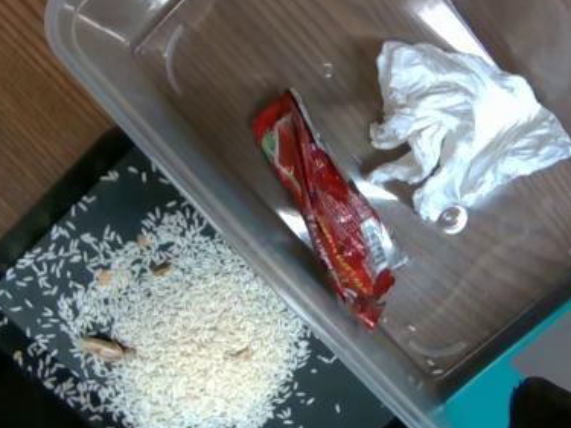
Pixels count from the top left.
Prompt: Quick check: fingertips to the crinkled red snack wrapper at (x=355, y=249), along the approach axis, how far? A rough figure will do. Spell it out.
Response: seven inches

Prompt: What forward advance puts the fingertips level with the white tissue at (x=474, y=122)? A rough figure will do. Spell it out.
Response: seven inches

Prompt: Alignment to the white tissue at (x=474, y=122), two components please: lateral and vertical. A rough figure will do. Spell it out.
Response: right by four inches, then up by zero inches

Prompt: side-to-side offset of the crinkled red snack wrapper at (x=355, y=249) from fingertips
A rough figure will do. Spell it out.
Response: right by two inches

